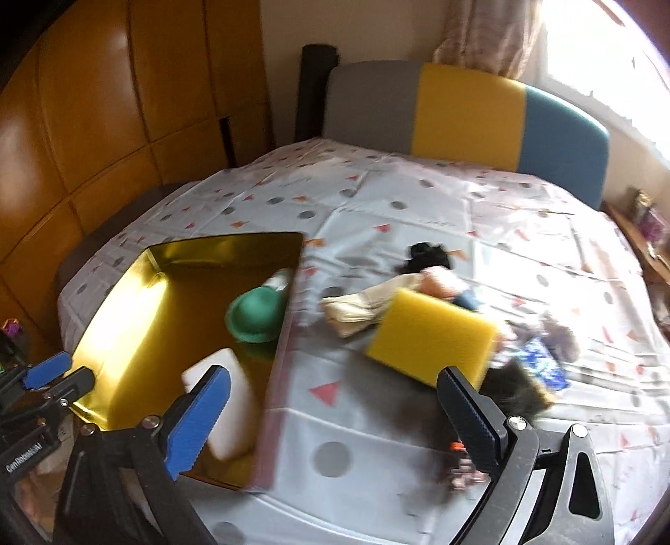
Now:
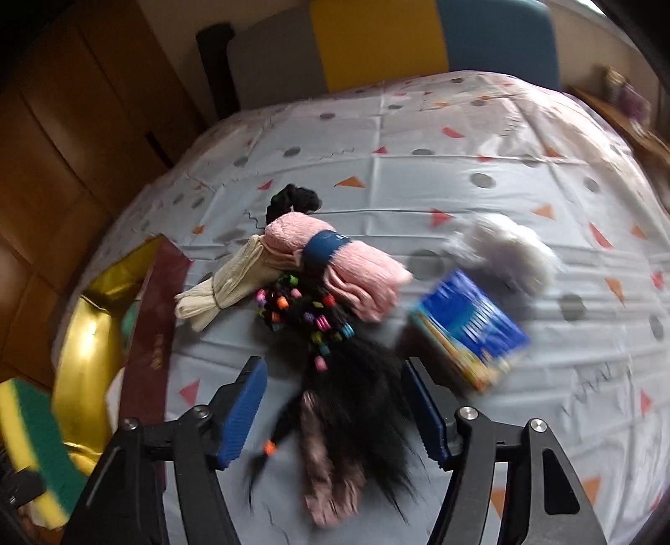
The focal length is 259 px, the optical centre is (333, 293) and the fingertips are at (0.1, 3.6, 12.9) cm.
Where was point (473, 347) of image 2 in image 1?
[546, 383]
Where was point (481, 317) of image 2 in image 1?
[549, 368]
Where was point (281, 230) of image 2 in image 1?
[439, 278]
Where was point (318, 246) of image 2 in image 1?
[465, 300]
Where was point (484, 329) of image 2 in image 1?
[552, 375]
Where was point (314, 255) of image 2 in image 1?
[462, 305]
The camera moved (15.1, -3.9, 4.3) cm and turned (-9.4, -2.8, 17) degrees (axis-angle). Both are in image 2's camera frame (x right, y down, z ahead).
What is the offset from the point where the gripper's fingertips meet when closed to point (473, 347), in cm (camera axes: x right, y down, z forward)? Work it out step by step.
Same point in image 1: (546, 383)
Lens distortion: too large to triangulate
Depth ≈ 13.5 cm
Right of the camera ≈ 8.4 cm
Down from the camera ≈ 3.2 cm
From the fingertips = (right, down, depth) - fingertips = (8.4, 3.2, 13.5) - (0.1, 3.6, 12.9) = (8.3, -0.4, 0.6) cm
Between the fingers? no
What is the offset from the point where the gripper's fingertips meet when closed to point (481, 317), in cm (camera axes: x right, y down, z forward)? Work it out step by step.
Same point in image 1: (549, 368)
Lens distortion: too large to triangulate
Depth ≈ 14.2 cm
Right of the camera ≈ 9.3 cm
Down from the camera ≈ 1.6 cm
From the fingertips = (right, down, depth) - fingertips = (9.3, 1.6, 14.2) - (0.1, 3.6, 12.9) = (9.2, -2.0, 1.3) cm
Between the fingers? no
